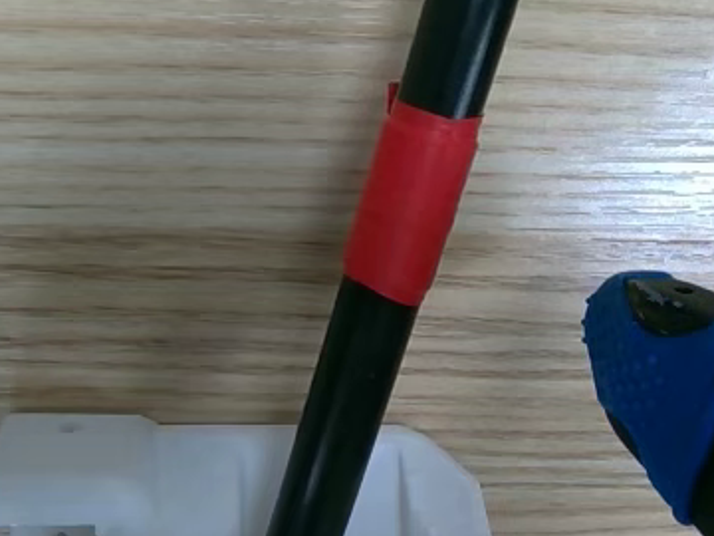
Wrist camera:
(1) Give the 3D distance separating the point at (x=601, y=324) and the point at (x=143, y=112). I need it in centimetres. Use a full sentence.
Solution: Taking depth into account, the point at (x=601, y=324) and the point at (x=143, y=112) are 8 centimetres apart.
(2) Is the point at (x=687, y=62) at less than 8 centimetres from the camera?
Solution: No.
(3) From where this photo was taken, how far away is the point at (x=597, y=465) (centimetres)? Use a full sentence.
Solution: Looking through the camera, the point at (x=597, y=465) is about 17 centimetres away.
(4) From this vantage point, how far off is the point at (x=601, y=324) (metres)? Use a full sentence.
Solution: Along the camera's viewing axis, the point at (x=601, y=324) is 0.11 metres out.
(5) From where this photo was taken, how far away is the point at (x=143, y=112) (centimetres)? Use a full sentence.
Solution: The camera sees the point at (x=143, y=112) at a depth of 12 centimetres.
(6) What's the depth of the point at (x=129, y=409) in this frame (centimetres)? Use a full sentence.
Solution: The point at (x=129, y=409) has a depth from the camera of 15 centimetres.
